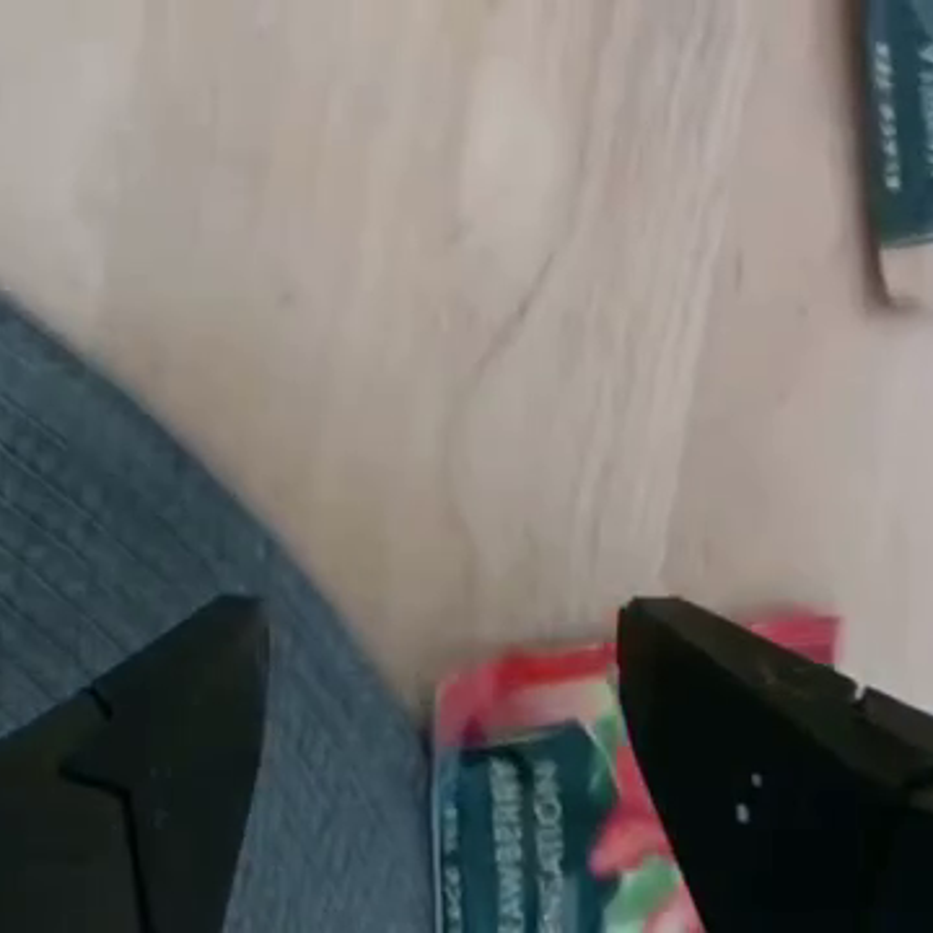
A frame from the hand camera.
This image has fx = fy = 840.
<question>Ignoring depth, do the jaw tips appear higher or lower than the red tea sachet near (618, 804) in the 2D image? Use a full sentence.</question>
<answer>In the 2D image, the jaw tips appear higher than the red tea sachet near (618, 804).</answer>
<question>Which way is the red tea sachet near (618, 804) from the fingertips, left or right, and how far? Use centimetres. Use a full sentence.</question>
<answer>Compared with the fingertips, the red tea sachet near (618, 804) sits off to the side by 2.8 cm to the right.</answer>
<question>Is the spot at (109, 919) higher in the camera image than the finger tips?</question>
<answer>No.</answer>
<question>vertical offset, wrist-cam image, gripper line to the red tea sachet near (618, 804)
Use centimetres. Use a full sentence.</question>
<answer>In the wrist camera image, the vertical offset of the red tea sachet near (618, 804) from the gripper's pointing line is 3.7 cm down.</answer>
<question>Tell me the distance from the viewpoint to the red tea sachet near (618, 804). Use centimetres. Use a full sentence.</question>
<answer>The distance between the camera and the red tea sachet near (618, 804) comes out to 12.8 cm.</answer>
